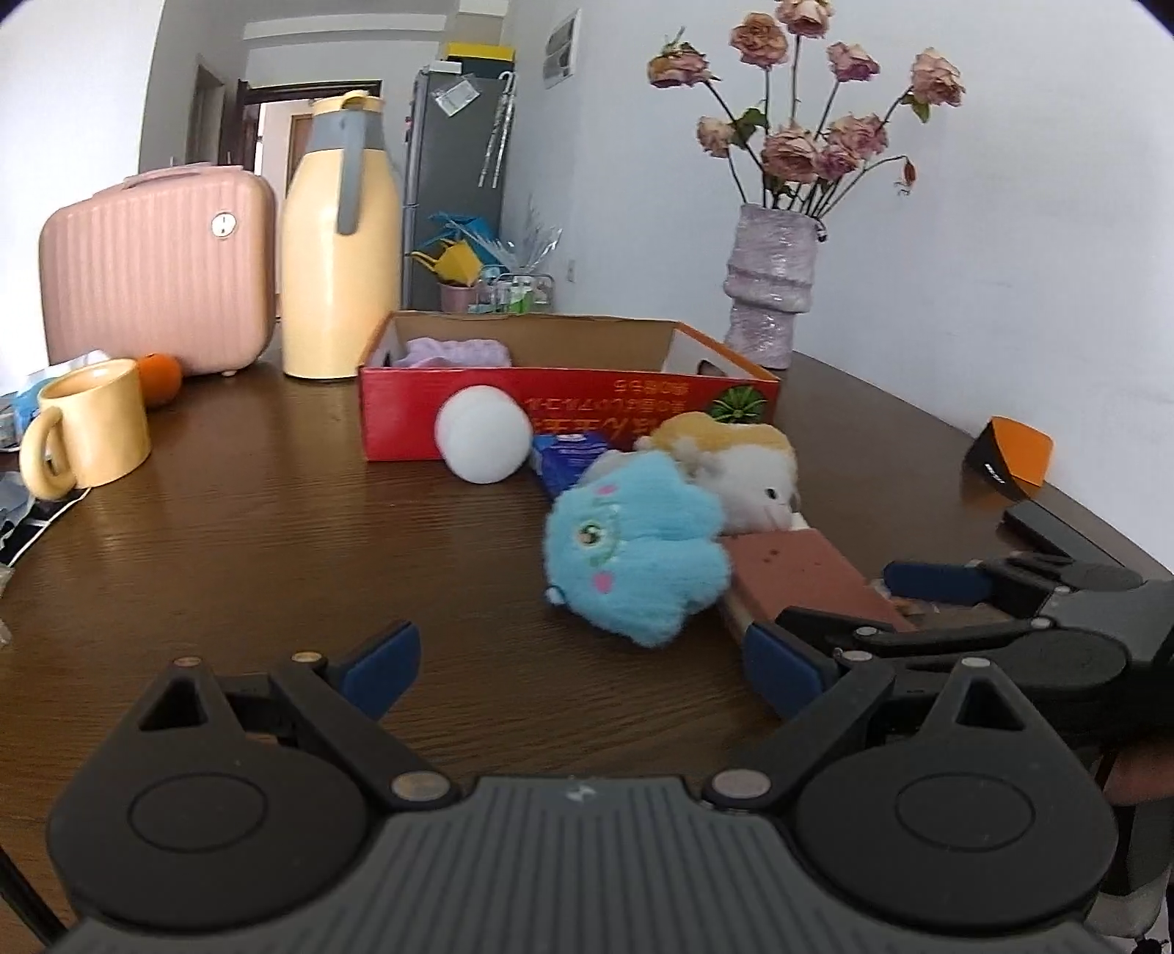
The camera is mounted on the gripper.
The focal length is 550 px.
If the two objects switched spots, which would shift right in the camera's view, the blue packet at pixel (560, 459) or the yellow plush toy at pixel (748, 465)? Answer in JSON.
=> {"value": "the blue packet"}
Would a hand coming straight in from the left edge of the frame pass the yellow plush toy at pixel (748, 465)'s horizontal position before reaching the white soft ball's? Answer in JSON.
=> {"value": "no"}
